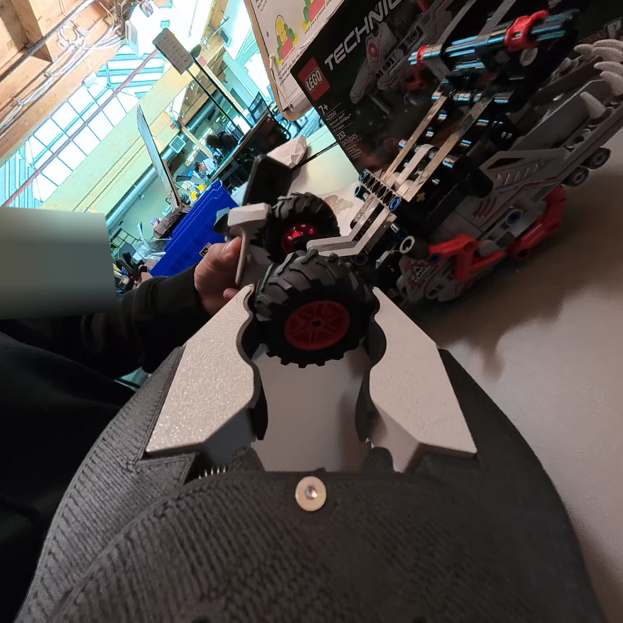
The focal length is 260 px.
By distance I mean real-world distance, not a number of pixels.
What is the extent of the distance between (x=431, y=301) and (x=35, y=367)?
0.364 meters

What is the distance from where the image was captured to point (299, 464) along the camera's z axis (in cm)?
16.8

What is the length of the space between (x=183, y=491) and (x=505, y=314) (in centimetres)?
15.2

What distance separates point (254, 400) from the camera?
0.236 ft

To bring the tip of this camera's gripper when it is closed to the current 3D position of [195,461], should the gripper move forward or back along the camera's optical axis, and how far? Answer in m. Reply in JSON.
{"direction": "back", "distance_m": 0.094}

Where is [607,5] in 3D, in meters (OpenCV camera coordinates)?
(0.174, -0.179, 0.153)

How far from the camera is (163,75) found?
4.653 meters

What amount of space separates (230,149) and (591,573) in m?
4.622

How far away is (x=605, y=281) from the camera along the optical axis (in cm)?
11.3

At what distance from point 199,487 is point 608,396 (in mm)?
136

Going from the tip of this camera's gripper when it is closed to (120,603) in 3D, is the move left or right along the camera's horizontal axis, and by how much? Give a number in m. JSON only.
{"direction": "left", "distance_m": 0.028}

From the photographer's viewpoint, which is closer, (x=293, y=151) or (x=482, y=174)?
(x=482, y=174)

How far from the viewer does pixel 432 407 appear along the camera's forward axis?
7.0 cm

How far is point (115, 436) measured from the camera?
63 millimetres

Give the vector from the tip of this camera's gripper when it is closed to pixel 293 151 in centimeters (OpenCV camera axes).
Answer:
(-4.6, -38.6, 49.9)

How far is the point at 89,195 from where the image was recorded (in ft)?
15.950

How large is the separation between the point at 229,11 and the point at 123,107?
251.8 centimetres

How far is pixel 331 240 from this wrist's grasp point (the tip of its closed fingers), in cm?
3.0

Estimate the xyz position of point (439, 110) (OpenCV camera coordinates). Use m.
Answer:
(0.061, -0.097, 0.126)

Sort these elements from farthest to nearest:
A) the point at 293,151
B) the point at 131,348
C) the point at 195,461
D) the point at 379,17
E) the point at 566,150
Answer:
the point at 293,151 > the point at 131,348 > the point at 379,17 > the point at 566,150 > the point at 195,461

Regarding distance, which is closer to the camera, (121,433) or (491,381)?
(121,433)

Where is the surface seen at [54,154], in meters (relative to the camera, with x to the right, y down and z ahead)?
(-4.438, -2.715, 4.523)

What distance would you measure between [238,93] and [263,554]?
20.479ft

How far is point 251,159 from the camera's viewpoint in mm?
3394

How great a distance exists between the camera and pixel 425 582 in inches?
1.57

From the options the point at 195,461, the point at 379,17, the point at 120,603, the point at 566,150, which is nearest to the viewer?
the point at 120,603

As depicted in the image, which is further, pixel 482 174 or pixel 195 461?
pixel 482 174
